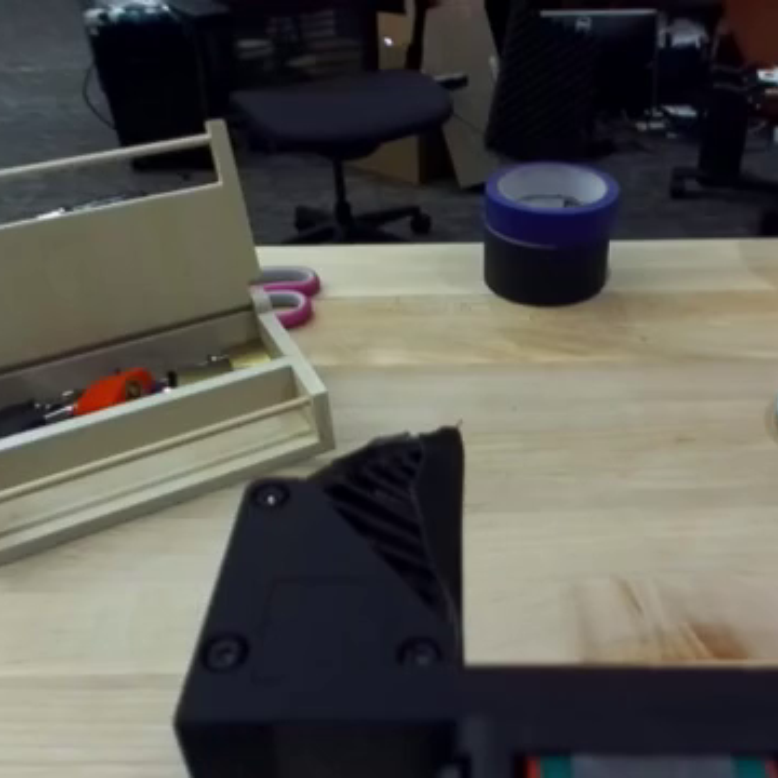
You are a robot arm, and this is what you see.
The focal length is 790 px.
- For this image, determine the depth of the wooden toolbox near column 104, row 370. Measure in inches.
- 18.5 inches.
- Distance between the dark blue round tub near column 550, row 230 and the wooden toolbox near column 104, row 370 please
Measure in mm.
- 299 millimetres.
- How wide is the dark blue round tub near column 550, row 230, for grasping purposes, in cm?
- 8.9 centimetres.
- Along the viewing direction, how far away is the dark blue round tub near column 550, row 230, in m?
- 0.541 metres.
